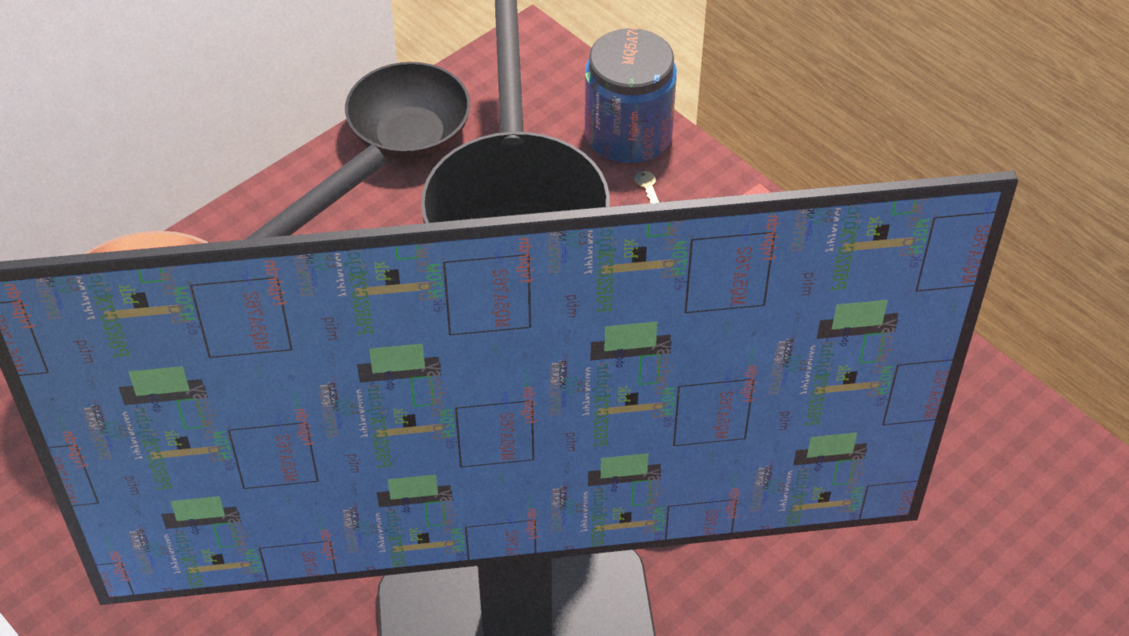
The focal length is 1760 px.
[request] How much greater is the camera distance to the jar at (630, 95) than to the spot at (185, 387)? Round it. Reply in plain English.
[reply] About 59 centimetres.
[request] The key at (647, 184) — depth? Round it. Reply in plain English.
[reply] Estimated at 172 centimetres.
[request] In this picture, how far from the camera is the spot at (316, 554)? Round it. Reply in plain English.
[reply] 125 centimetres or so.
[request] Depth ordering question: the bowl at (408, 109) in front of the spot at (923, 202) relative to the camera? Yes or no?
[reply] no
[request] Judging by depth only, is the spot at (468, 612) nearer to the viewer than the spot at (759, 393)? Yes or no?
[reply] no
[request] Does the camera see the spot at (951, 194) from a shorter distance than the spot at (287, 122)? Yes or no?
[reply] yes
[request] dist the spot at (759, 393) to the jar at (630, 95)? Round it. Reply in plain English.
[reply] Around 57 centimetres, point to point.
